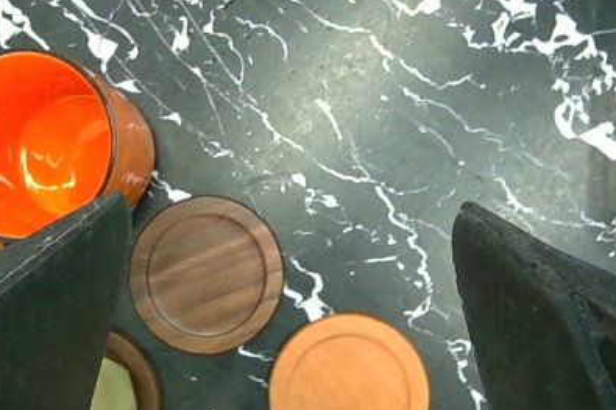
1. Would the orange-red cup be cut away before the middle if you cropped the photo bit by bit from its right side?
no
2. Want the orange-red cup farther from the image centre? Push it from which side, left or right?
right
